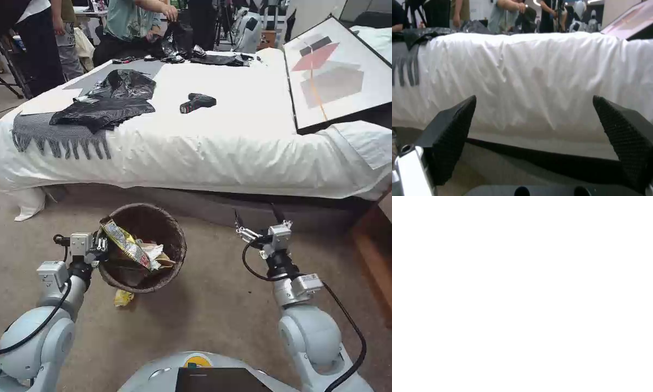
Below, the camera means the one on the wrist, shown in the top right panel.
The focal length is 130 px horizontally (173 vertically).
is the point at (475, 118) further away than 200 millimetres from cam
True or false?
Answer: true
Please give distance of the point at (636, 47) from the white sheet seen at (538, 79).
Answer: 232 millimetres
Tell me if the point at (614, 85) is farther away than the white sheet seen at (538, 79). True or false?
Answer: false
